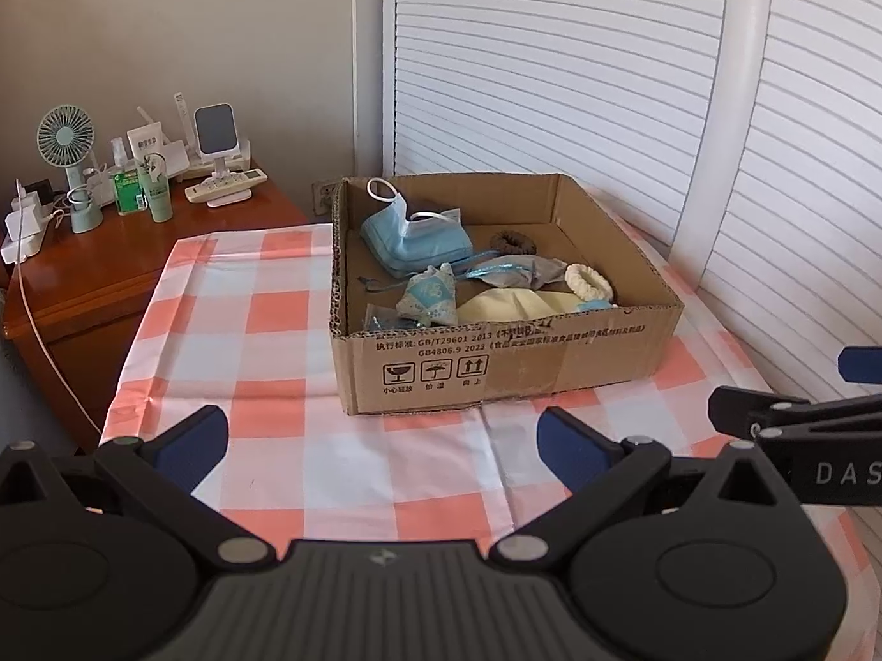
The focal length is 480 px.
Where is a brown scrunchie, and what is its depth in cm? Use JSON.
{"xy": [510, 242], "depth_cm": 47.4}
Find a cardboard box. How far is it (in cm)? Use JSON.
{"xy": [428, 369], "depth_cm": 30.1}
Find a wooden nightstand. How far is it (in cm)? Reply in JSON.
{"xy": [88, 285], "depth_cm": 55.6}
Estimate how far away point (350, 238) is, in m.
0.492
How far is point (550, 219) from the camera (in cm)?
52.4
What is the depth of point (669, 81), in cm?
44.8
